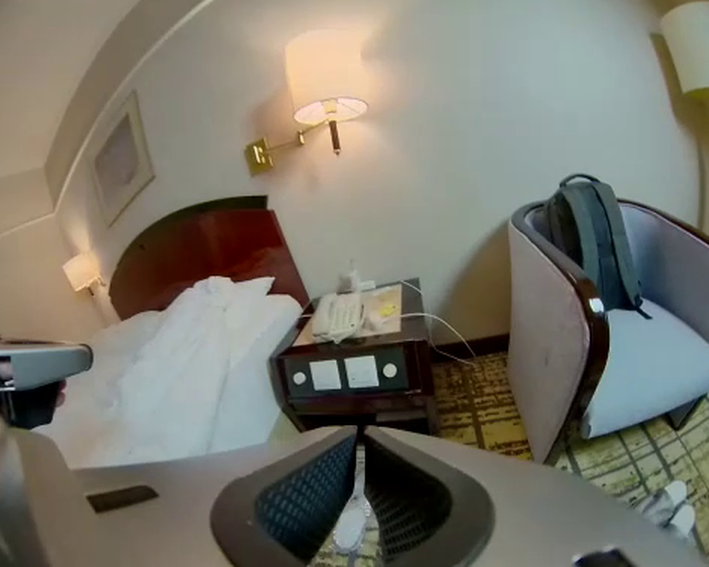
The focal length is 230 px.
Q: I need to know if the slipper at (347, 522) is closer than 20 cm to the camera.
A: No
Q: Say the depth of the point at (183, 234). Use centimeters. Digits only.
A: 110
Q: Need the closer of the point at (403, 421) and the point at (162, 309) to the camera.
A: point at (403, 421)
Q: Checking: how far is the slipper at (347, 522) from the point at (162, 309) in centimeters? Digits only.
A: 174
